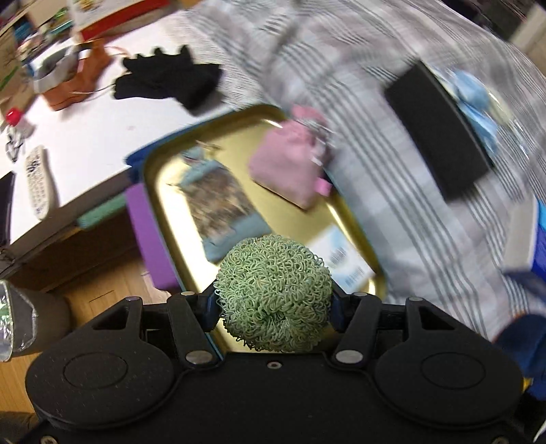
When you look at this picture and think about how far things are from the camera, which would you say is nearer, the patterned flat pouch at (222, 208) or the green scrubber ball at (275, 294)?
green scrubber ball
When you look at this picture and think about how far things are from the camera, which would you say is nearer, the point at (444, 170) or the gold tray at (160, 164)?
point at (444, 170)
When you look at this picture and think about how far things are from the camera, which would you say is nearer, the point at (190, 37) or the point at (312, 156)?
point at (312, 156)
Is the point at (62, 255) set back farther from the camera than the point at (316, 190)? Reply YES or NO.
YES.
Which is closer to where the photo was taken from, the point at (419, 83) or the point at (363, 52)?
point at (419, 83)
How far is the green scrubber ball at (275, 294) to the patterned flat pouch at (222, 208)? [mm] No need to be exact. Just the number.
172
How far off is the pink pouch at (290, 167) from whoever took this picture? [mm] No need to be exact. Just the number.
261
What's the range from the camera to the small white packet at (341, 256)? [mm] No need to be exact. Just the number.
275
